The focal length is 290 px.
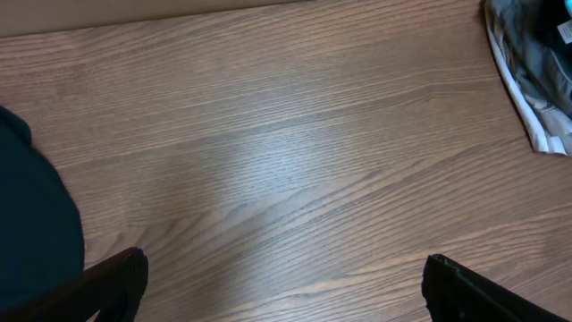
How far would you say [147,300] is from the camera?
0.331m

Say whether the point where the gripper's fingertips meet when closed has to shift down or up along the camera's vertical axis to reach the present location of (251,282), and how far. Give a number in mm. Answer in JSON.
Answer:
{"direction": "down", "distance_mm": 113}

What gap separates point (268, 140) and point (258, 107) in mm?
45

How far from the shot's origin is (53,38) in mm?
345

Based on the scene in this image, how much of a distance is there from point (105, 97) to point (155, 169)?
0.107 m

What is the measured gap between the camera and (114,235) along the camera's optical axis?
333 millimetres

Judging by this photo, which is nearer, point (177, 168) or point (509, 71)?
point (177, 168)

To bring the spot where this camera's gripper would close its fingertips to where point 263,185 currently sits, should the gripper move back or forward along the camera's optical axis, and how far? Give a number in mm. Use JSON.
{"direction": "forward", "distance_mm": 274}

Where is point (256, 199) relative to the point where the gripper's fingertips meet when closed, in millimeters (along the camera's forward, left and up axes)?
(270, 37, -13)

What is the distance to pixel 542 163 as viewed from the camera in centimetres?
44.5

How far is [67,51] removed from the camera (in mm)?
347

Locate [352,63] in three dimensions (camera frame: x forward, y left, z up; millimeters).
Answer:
(410, -92, 139)

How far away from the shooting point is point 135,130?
0.350 metres

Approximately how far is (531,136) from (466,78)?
132 millimetres

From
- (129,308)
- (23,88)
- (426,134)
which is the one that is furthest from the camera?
(426,134)

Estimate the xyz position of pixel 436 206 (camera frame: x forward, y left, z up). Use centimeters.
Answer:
(40.7, -21.0, -6.3)

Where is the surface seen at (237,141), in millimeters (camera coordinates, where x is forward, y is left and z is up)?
(369, 63, 25)

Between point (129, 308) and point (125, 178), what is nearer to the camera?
point (129, 308)

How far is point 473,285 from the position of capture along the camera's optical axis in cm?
7.1

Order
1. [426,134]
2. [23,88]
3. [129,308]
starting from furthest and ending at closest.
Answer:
[426,134] → [23,88] → [129,308]

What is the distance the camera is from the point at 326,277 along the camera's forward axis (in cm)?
36.9

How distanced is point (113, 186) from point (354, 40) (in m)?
0.370

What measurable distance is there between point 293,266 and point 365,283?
100 millimetres

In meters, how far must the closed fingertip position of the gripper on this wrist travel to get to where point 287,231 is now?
0.278

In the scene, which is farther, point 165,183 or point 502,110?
point 502,110

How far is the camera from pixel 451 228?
407mm

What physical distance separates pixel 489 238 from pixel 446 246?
71mm
